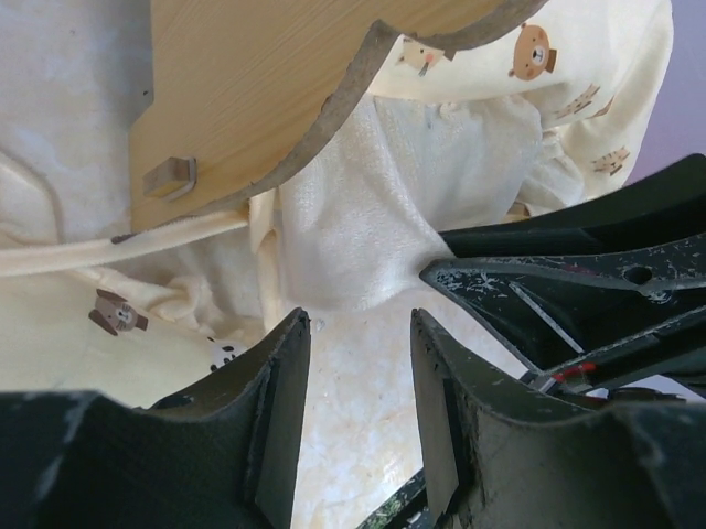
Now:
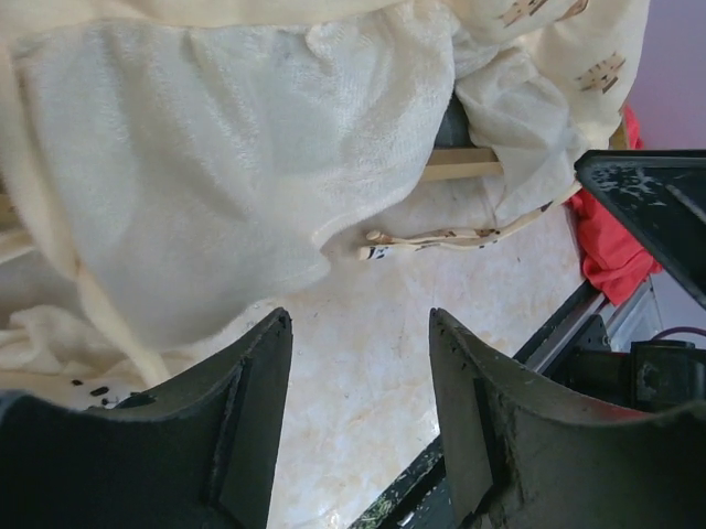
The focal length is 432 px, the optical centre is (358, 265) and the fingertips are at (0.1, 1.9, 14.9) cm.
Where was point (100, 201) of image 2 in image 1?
[308, 195]
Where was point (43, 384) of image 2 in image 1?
[190, 335]
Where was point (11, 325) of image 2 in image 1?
[173, 285]
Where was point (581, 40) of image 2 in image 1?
[600, 134]
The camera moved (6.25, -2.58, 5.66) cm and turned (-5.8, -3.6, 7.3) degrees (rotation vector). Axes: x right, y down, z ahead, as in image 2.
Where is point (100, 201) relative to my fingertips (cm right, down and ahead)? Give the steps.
In image 1: (308, 195)
Lens distortion: small
Without the rotation = (308, 195) rotated by (5.8, 3.6, -7.3) degrees = (323, 155)
Parallax in x = 323 − 100 = 223 px
Pixels from centre = 323 − 358 = -35 px
Depth = (focal length × move right − pixels from centre × move ahead) / parallax = (432 × 6.25 − (-35) × 5.66) / 223 = (2700 − (-198.1)) / 223 = 2898.1 / 223 = 13.0 cm
Right of the camera = (x − centre x) × depth / focal length = (100 − 358) × 13.0 / 432 = -7.8 cm
Down from the camera = (y − centre y) × depth / focal length = (201 − 265) × 13.0 / 432 = -1.9 cm
From the fingertips = (right, down, depth) − fingertips = (-7.8, -1.9, 13.0) − (0.1, 1.9, 14.9) = (-7.9, -3.8, -1.9) cm
Would closing now pinch that exact spot? no
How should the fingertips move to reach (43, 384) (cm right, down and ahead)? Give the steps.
In image 1: (190, 335)
Lens distortion: small
Without the rotation = (190, 335) rotated by (5.8, 3.6, -7.3) degrees = (230, 308)
Parallax in x = 230 − 43 = 187 px
Pixels from centre = 230 − 358 = -128 px
Depth = (focal length × move right − pixels from centre × move ahead) / parallax = (432 × 6.25 − (-128) × 5.66) / 187 = (2700 − (-724.48)) / 187 = 3424.48 / 187 = 18.3 cm
Right of the camera ≈ -13.5 cm
Down from the camera ≈ 5.1 cm
From the fingertips = (right, down, depth) − fingertips = (-13.5, 5.1, 18.3) − (0.1, 1.9, 14.9) = (-13.6, 3.2, 3.4) cm
Would closing now pinch that exact spot? no
